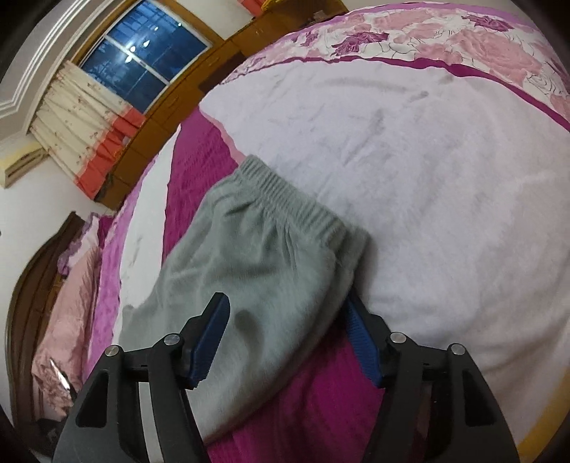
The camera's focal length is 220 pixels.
how far between the spot at pixel (190, 108) and the pants at (257, 256)
[a] 8367 millimeters
[b] 4426 millimeters
[c] 2341 millimeters
Answer:
c
The spot at pixel (288, 122) nearer to the lens than the white sheet at (409, 171)?
[a] Yes
[b] No
Answer:
b
What is the true 3D distance from the spot at pixel (244, 413) to the spot at pixel (276, 398)?
[a] 14 millimeters
[b] 25 millimeters
Answer:
b
Would you say the spot at pixel (190, 108) or the pants at (257, 256) is farther from the camera?
[a] the pants at (257, 256)
[b] the spot at pixel (190, 108)
Answer:
b
